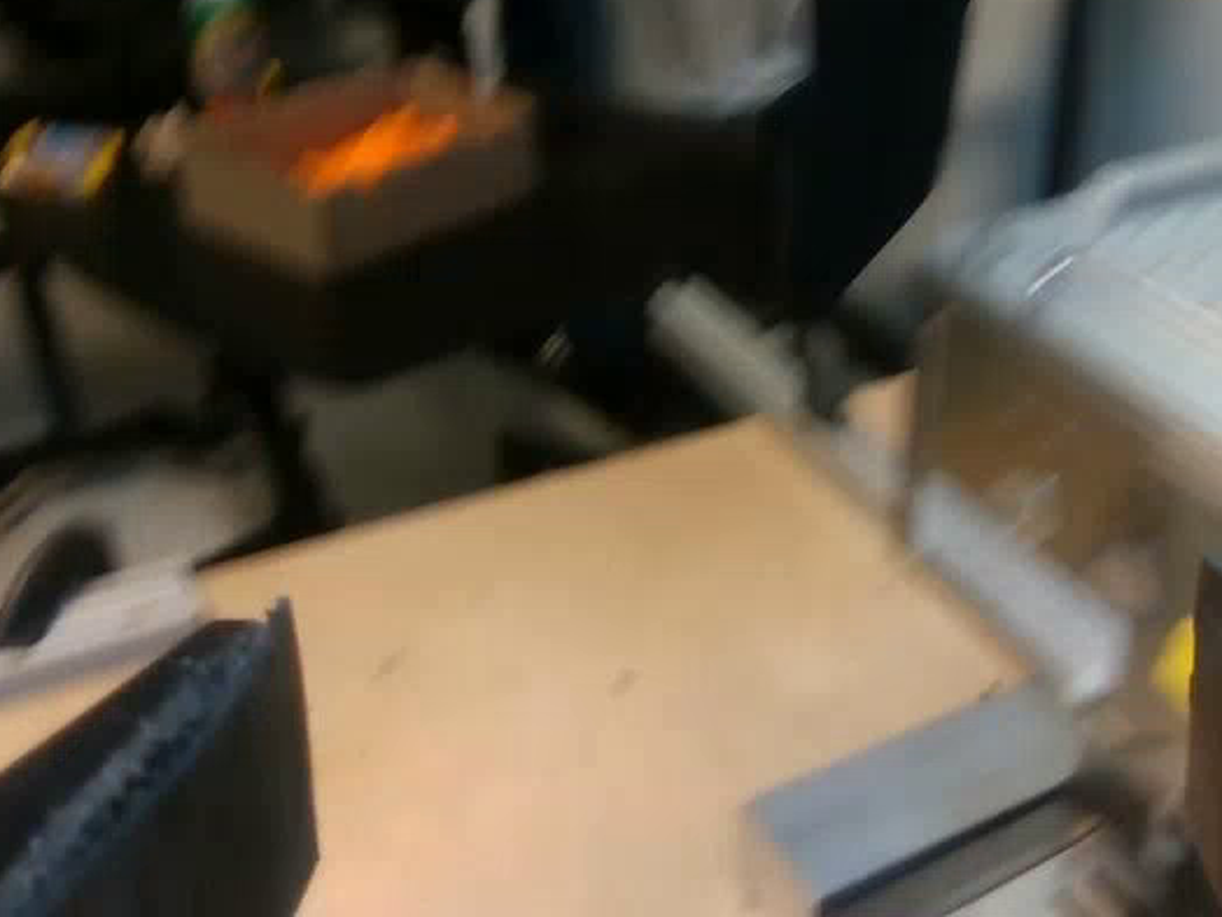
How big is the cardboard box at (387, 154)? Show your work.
Real size ≈ 32.2 cm
Opposite edges: (195, 225), (530, 103)
Size in the image = √((530 - 195)² + (225 - 103)²) = 357 px
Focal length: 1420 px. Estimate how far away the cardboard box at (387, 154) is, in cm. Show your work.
Depth = focal length × real size / size in the image = 1420 × 32.2 / 357 = 128.1 cm
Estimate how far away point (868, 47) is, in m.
1.269
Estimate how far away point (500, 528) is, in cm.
74.6
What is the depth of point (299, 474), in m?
1.633
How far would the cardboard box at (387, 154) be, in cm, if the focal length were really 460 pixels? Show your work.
Depth = focal length × real size / size in the image = 460 × 32.2 / 357 = 41.5 cm
